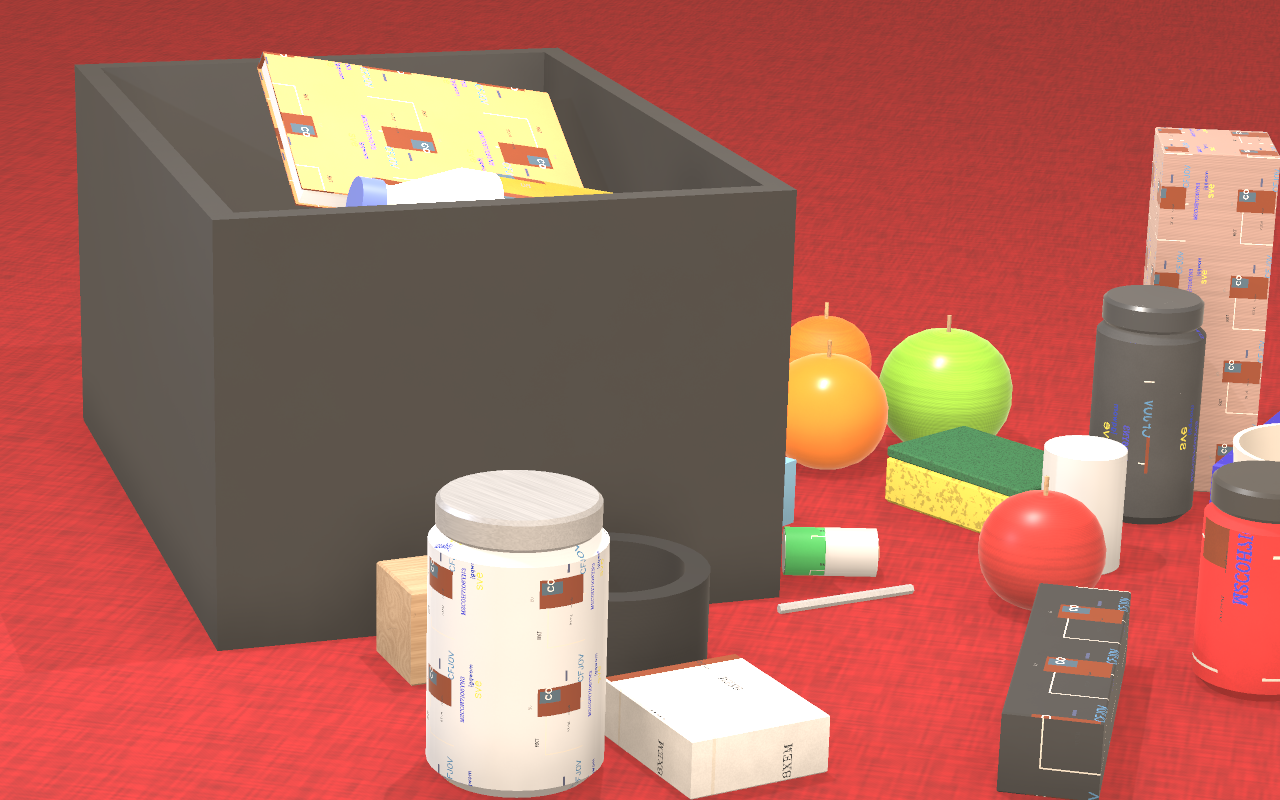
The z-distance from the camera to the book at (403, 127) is 1.80 m.
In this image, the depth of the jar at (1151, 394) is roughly 1.76 m.
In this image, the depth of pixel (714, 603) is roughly 1.65 m.
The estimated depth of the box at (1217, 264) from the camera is 1.81 m.
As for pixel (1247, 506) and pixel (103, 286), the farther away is pixel (103, 286).
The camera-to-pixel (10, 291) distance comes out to 2.21 m.
